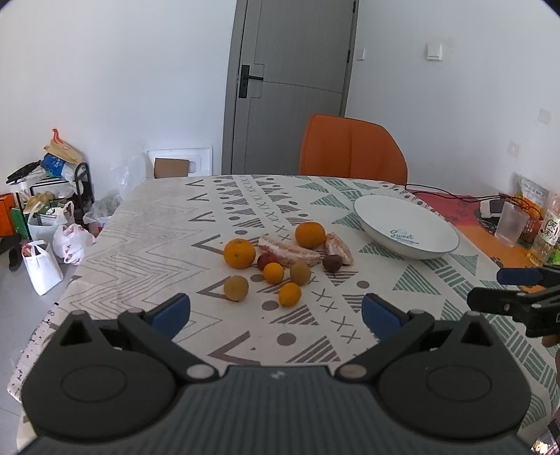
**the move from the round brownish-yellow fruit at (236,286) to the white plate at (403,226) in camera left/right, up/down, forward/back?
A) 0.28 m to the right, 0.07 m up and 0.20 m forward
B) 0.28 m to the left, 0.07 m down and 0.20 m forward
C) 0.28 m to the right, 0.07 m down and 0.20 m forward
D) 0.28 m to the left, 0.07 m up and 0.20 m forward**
A

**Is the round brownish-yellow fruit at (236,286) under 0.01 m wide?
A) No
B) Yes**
A

